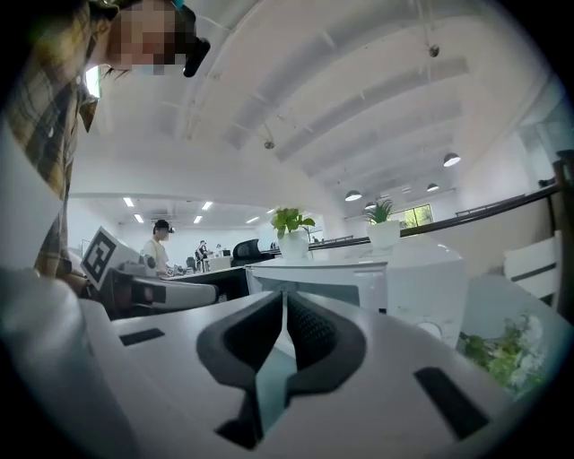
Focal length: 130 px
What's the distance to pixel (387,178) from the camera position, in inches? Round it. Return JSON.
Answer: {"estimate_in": 162}
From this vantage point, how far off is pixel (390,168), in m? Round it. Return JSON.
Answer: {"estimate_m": 3.64}
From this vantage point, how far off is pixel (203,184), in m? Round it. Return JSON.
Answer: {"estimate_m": 2.45}
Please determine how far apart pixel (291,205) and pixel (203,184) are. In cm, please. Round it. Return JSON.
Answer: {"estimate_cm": 255}
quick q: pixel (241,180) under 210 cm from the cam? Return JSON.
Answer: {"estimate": false}
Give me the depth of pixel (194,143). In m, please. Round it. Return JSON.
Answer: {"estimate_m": 2.27}
